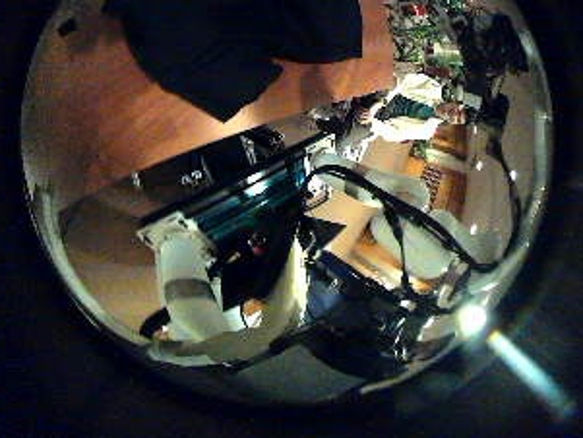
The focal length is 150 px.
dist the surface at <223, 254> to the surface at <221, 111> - 39.2 centimeters
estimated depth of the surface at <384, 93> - 55.0 centimeters
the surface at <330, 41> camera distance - 14.5 centimeters
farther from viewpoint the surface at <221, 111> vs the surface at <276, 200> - the surface at <276, 200>
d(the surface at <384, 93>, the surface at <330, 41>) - 69.7 centimeters
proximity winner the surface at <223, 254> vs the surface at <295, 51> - the surface at <295, 51>
